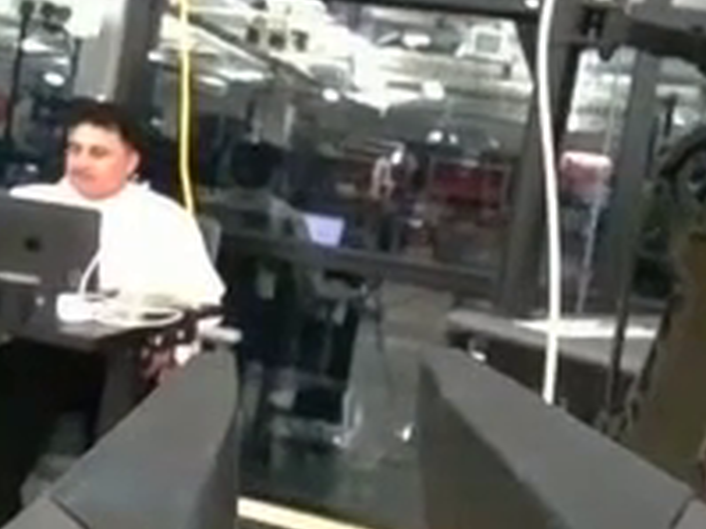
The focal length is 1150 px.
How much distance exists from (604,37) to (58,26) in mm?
2424

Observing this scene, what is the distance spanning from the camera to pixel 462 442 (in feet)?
0.302

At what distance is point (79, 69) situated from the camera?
11.109 feet

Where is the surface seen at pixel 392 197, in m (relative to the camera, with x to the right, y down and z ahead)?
(0.103, -0.203, 3.434)

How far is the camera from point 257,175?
3468 millimetres

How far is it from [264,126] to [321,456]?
1002 millimetres

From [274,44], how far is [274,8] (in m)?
0.107

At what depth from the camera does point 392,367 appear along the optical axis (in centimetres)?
345.4

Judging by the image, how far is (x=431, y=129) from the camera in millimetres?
3414

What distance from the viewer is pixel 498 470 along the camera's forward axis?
8.5 cm

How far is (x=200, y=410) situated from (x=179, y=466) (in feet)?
0.040

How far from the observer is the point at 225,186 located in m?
3.475

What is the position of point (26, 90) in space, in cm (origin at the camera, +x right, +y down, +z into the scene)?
(-100.3, -53.1, 340.3)

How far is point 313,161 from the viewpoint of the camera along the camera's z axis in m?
3.451

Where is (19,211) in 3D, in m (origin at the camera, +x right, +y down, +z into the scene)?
(-0.699, -0.111, 2.333)

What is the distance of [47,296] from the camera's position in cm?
221.9
